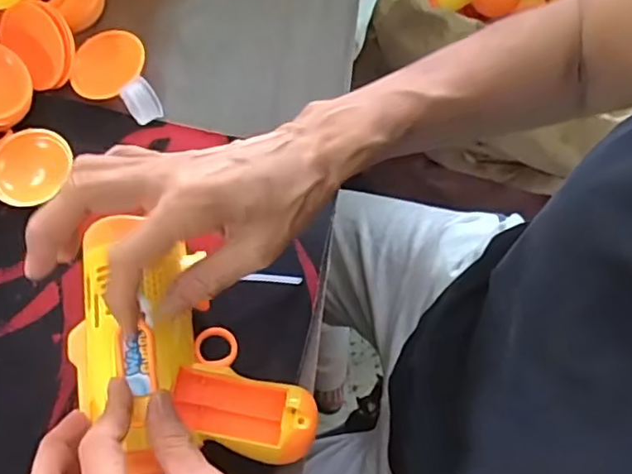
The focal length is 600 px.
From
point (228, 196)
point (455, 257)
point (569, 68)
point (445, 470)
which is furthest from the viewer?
point (455, 257)

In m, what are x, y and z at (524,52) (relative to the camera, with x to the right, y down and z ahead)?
(0.119, -0.104, 0.356)

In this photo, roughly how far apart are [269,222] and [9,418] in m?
0.204

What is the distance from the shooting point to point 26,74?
413 mm

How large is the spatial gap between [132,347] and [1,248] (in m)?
0.143

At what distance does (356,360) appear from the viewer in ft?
3.491

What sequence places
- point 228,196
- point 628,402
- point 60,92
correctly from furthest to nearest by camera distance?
point 60,92
point 228,196
point 628,402

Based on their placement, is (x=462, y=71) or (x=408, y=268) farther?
(x=408, y=268)

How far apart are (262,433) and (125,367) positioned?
8.6 centimetres

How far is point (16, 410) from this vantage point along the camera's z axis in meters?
0.344

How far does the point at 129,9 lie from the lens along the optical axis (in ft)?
1.478

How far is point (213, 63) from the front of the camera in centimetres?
45.2

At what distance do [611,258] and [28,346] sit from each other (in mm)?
322

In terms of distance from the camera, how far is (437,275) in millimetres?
517

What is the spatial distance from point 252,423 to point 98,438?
0.100m

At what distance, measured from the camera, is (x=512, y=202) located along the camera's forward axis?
0.769m

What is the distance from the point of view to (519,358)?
27.2cm

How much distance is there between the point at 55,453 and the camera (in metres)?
0.269

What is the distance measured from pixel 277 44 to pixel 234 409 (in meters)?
0.277

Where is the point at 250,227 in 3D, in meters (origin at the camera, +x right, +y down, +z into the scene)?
(-0.032, -0.004, 0.286)

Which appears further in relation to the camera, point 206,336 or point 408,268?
point 408,268

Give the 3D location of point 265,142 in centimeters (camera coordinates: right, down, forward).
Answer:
(-2.6, -4.7, 30.8)

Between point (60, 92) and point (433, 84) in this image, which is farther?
point (60, 92)
